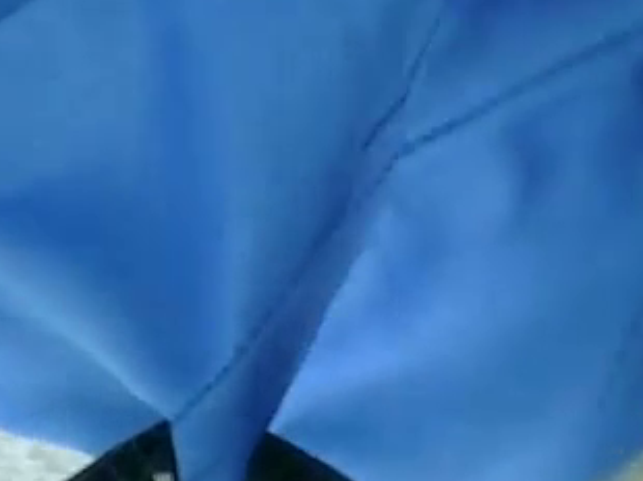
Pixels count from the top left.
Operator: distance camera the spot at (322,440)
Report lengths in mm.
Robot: 183 mm.
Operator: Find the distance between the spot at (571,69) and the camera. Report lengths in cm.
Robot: 16.4 cm.
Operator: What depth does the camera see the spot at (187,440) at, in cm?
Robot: 12.8 cm.
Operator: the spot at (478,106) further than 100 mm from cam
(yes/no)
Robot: Yes.
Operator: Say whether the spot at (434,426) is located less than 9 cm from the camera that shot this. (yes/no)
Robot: No.
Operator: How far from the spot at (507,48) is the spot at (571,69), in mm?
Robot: 12 mm.
